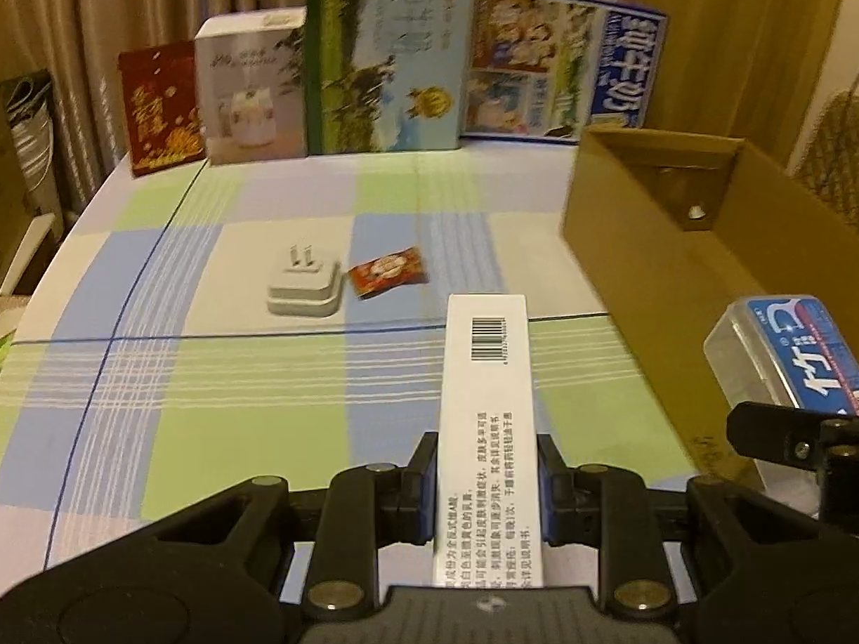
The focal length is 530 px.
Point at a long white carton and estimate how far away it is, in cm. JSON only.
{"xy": [489, 529], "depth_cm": 11.5}
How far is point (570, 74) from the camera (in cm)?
66.2
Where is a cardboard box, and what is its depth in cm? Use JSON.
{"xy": [657, 260], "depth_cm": 37.2}
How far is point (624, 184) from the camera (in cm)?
40.5
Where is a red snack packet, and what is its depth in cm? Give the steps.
Position in the image: (384, 273)
Edge pixels: (352, 282), (423, 263)
Apparent span = sqrt((423 - 352)**2 + (282 - 263)**2) = 73 px
Physical span ~ 6.6 cm
Depth = focal length * physical span / apparent span = 530 * 6.6 / 73 = 47.9 cm
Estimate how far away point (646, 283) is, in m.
0.390
